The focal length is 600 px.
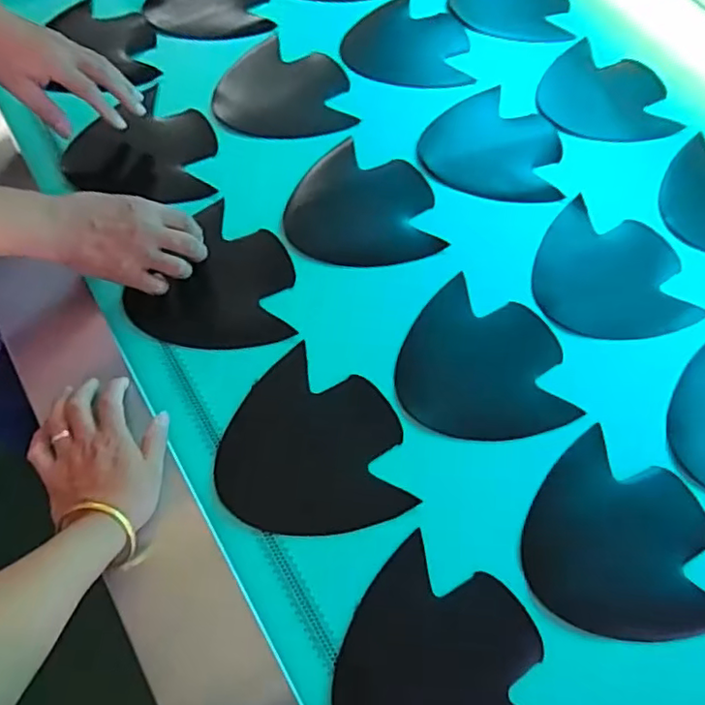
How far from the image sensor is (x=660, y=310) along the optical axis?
0.71 metres

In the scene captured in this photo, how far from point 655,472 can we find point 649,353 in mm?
148

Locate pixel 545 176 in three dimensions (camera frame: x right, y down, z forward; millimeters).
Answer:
(249, -227, 777)

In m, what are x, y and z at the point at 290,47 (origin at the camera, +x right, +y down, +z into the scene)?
(-0.090, -0.438, 0.868)

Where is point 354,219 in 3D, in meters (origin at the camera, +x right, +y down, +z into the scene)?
(0.003, -0.162, 0.736)

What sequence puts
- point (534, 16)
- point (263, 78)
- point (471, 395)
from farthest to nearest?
point (534, 16) → point (263, 78) → point (471, 395)

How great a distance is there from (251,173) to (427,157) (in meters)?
0.23

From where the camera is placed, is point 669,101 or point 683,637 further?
point 669,101

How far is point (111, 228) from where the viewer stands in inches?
23.58

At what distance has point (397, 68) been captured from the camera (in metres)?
0.86

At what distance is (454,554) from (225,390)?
0.28 metres

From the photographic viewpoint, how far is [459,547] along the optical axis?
55.9cm

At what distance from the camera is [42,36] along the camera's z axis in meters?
0.67

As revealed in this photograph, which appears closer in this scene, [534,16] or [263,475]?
[263,475]

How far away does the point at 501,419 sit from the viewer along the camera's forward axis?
0.62m

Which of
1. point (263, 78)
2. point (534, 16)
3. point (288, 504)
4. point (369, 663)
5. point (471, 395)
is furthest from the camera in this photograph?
point (534, 16)

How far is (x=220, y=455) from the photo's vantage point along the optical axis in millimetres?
589

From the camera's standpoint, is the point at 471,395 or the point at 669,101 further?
the point at 669,101

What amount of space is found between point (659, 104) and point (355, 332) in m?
0.58

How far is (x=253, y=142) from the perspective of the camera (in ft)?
2.58

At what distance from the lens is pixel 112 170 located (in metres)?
0.75

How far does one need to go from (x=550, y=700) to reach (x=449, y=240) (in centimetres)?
47.9

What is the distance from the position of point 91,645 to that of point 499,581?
34.4 cm
